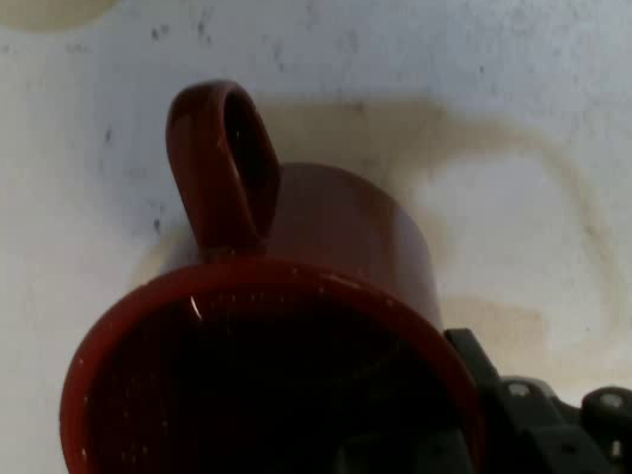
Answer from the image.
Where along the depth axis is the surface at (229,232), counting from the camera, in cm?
About 14.0 cm.

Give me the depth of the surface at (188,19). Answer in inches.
10.1 in from the camera.

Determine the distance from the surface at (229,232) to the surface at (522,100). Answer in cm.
15.0 cm or so.

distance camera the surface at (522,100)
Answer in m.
Roughly 0.252 m from the viewpoint.

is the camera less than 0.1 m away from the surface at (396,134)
Nope

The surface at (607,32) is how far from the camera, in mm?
I'd say 244 mm.

